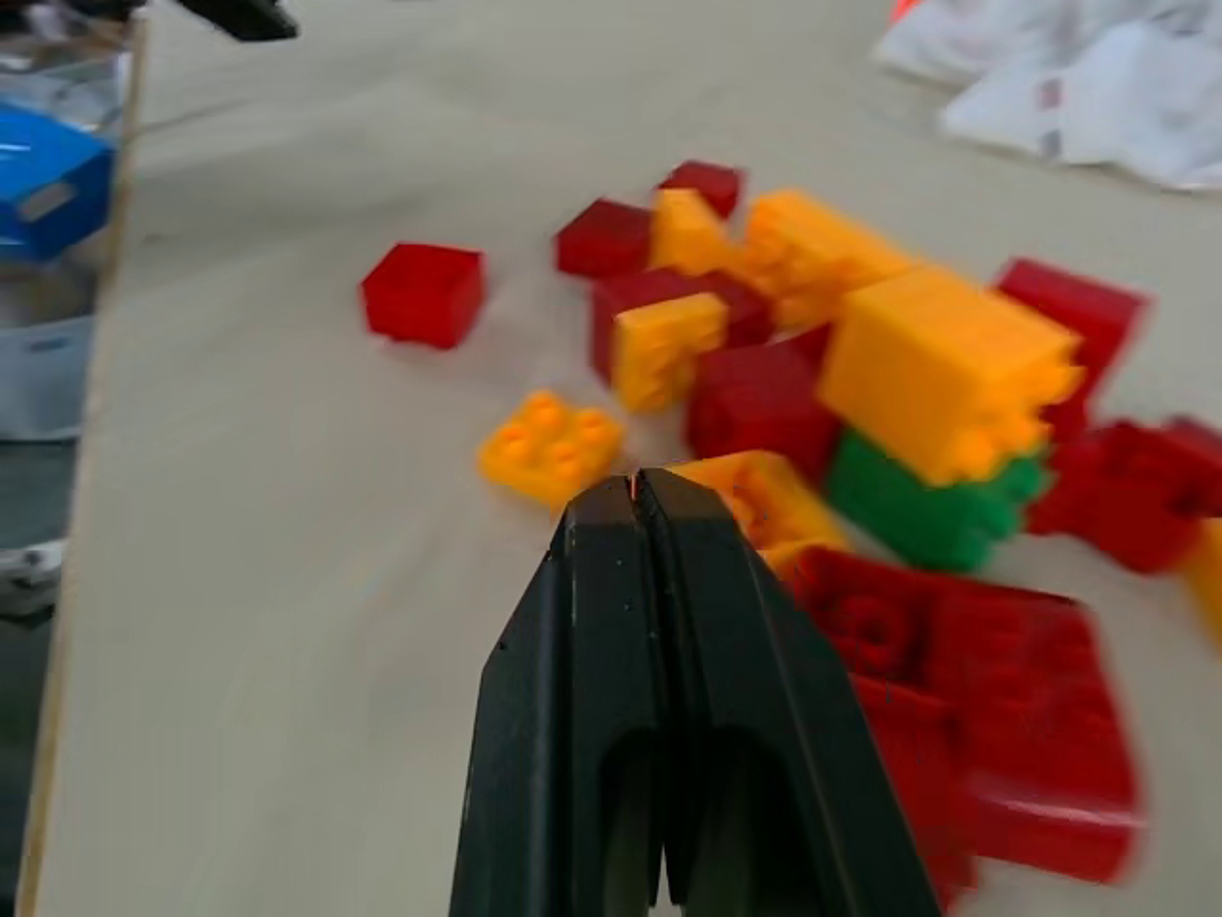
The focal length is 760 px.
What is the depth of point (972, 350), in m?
0.155
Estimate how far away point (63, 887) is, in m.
0.141
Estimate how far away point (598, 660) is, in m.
0.061
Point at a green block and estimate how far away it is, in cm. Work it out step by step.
Pixel: (936, 507)
Endpoints: (829, 491), (1023, 515)
Size in pixels = √((1023 - 829)² + (515 - 491)²) = 195 px
Real size ≈ 4.6 cm
Distance from the camera = focal length · real size / size in pixels = 760 · 4.6 / 195 = 17.9 cm
